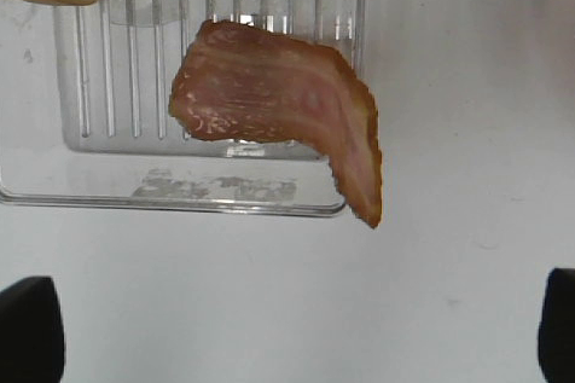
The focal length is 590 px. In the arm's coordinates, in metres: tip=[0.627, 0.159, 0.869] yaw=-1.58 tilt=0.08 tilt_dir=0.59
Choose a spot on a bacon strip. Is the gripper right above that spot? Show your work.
Bacon strip: pixel (280, 106)
Where the gripper would land: (310, 146)
Offset right in the image: about -0.013 m
Offset up in the image: about 0.014 m
Image right, in the arm's axes = (cos(yaw), sin(yaw)) = (cos(-1.58), sin(-1.58)) = (-0.009, -1.000)
Image up, in the arm's axes = (-sin(yaw), cos(yaw)) = (1.000, -0.009)
Move = offset right * image right + offset up * image up = -0.013 * (-0.009, -1.000) + 0.014 * (1.000, -0.009) = (0.014, 0.013) m
Target = tip + move = (0.627, 0.159) + (0.014, 0.013) = (0.641, 0.172) m
Distance to move = sqrt(0.014^2 + 0.013^2) = 0.019 m
Lined up (within 0.02 m)? 0.019 < 0.02, so yes
